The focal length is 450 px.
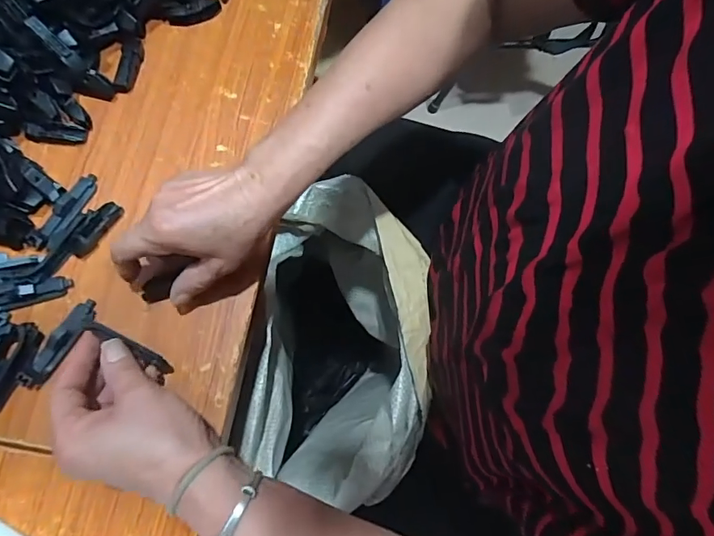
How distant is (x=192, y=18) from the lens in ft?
1.43

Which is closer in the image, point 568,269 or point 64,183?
point 568,269

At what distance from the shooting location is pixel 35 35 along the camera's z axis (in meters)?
0.37

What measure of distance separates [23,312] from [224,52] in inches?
11.75

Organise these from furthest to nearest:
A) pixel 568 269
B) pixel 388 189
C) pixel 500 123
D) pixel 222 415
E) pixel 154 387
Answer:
pixel 500 123 > pixel 388 189 > pixel 222 415 > pixel 154 387 > pixel 568 269

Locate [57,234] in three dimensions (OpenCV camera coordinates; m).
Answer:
(-0.256, -0.029, 0.380)

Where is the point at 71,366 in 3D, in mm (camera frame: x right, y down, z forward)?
(-198, 68, 313)

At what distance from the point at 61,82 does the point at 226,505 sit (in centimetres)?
38.6

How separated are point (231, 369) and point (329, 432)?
230 millimetres

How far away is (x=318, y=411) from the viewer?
2.842 ft

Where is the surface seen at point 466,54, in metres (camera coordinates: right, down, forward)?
(0.079, -0.155, 0.322)

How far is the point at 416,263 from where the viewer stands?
1.561 feet

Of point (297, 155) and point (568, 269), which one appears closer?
point (568, 269)

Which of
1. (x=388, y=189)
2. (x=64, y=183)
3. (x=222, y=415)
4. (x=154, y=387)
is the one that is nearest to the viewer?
(x=154, y=387)

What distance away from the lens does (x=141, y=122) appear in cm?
41.5

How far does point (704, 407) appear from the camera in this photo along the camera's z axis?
19.0 centimetres

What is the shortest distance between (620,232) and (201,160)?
34.4cm

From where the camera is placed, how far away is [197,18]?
0.44 m

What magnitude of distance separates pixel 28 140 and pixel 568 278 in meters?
0.47

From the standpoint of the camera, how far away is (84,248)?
1.262 ft

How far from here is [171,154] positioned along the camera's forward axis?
1.350 feet

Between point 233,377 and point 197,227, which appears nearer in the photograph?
point 197,227

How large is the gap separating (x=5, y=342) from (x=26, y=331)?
15 mm
